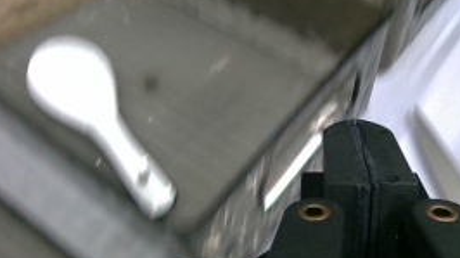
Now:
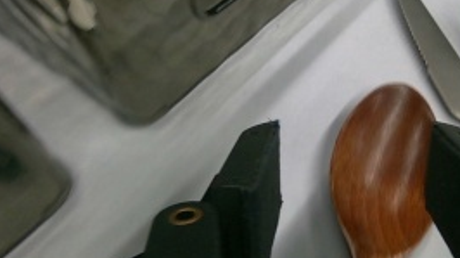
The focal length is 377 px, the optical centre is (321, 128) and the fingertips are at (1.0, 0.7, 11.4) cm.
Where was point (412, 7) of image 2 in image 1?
[432, 147]
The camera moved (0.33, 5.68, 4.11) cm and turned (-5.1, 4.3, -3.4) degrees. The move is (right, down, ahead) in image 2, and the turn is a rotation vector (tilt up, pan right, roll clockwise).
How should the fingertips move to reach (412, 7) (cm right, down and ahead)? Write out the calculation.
Match in image 1: (432, 147)
Lens distortion: small
Without the rotation = (432, 147) rotated by (5.1, -4.3, 3.4) degrees = (401, 119)
Disparity in y = 119 − 7 = 112 px
Pixels from centre = 119 − 128 = -9 px
Depth = (focal length × move down − pixels from centre × move ahead) ÷ disparity = (377 × 5.68 − (-9) × 4.11) ÷ 112 = (2141.36 − (-36.99)) ÷ 112 = 2178.35 ÷ 112 = 19.4 cm
Right of the camera = (x − centre x) × depth ÷ focal length = (412 − 321) × 19.4 ÷ 377 = 4.7 cm
Down from the camera = (y − centre y) × depth ÷ focal length = (7 − 128) × 19.4 ÷ 377 = -6.2 cm
From the fingertips = (right, down, depth) − fingertips = (4.7, -6.2, 19.4) − (1.0, 0.7, 11.4) = (3.7, -6.9, 8.0) cm
Is that point where the fingertips would close? no
